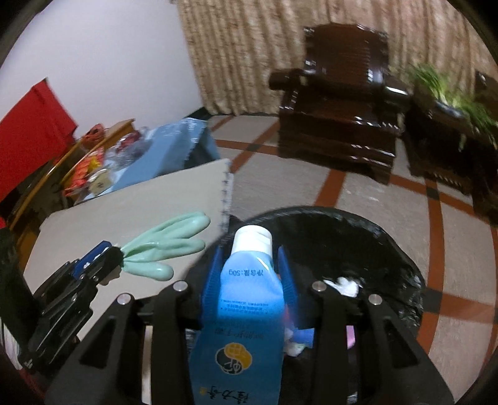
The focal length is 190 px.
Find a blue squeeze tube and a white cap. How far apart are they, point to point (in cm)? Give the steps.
Blue squeeze tube: pixel (236, 360), depth ≈ 6.8 cm
White cap: pixel (251, 238), depth ≈ 12.4 cm
Gap in the image plane ≈ 5.2 cm
Depth gap = 12.4 - 6.8 = 5.6 cm
Straight-line distance = √(gap in the image plane² + depth gap²) = √(5.2² + 5.6²) = 7.6 cm
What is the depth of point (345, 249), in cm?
29.6
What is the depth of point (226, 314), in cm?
8.4
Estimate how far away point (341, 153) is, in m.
1.041
